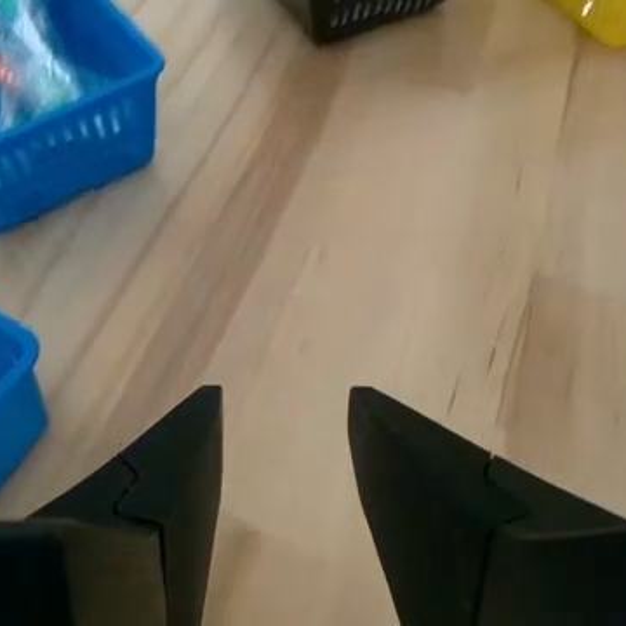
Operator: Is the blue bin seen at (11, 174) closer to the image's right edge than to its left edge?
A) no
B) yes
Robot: A)
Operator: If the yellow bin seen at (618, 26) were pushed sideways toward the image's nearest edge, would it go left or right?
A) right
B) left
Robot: A)
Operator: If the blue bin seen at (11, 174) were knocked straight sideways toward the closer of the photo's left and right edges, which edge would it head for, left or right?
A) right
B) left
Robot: B)
